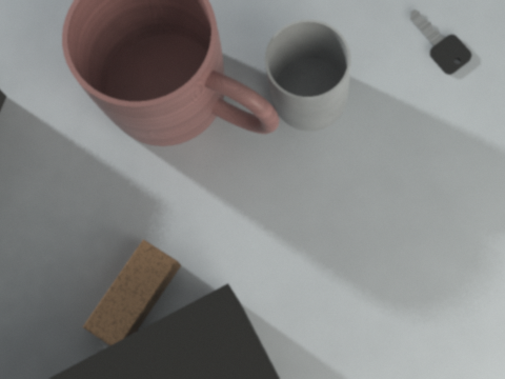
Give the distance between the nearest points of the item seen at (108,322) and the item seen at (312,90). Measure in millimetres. roughly 102 millimetres
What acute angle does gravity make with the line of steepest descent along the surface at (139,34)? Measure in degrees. roughly 6 degrees
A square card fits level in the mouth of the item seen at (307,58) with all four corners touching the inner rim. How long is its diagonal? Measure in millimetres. roughly 43 millimetres
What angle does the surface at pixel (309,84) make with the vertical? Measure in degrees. roughly 90 degrees
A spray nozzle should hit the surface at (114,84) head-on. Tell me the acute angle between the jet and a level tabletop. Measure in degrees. roughly 89 degrees
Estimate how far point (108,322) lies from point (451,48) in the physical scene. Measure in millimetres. roughly 252 millimetres
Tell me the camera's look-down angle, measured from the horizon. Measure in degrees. roughly 74 degrees
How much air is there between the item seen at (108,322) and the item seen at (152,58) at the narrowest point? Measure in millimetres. roughly 57 millimetres
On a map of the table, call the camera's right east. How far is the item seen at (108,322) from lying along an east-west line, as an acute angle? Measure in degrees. roughly 57 degrees
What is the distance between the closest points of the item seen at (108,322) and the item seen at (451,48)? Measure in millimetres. roughly 191 millimetres
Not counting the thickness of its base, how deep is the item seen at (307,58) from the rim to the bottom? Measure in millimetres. roughly 47 millimetres
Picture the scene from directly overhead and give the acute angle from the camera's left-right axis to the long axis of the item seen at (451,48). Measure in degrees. roughly 53 degrees
